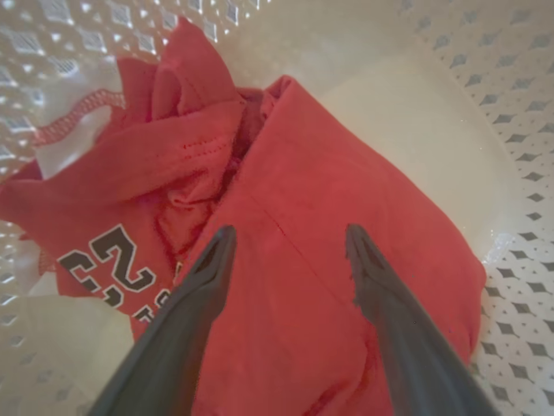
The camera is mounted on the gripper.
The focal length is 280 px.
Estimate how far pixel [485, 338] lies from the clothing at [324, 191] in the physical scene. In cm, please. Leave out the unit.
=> 11.0
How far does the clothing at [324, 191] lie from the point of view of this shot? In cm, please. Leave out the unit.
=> 13.6
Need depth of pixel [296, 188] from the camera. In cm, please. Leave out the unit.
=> 13.4
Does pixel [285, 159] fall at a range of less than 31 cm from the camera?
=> yes
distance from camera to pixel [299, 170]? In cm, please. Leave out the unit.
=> 13.4
